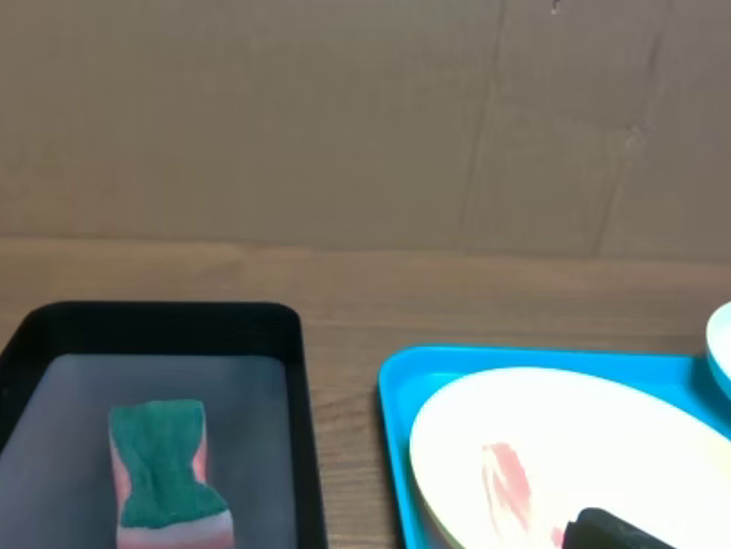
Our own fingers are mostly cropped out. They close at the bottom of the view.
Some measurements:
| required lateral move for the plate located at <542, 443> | right |
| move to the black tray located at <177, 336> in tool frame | left by 7.5 cm, down by 12.0 cm and forward by 30.6 cm |
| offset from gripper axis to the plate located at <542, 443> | right by 15.6 cm and down by 14.3 cm |
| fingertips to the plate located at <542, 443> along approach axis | 21.2 cm |
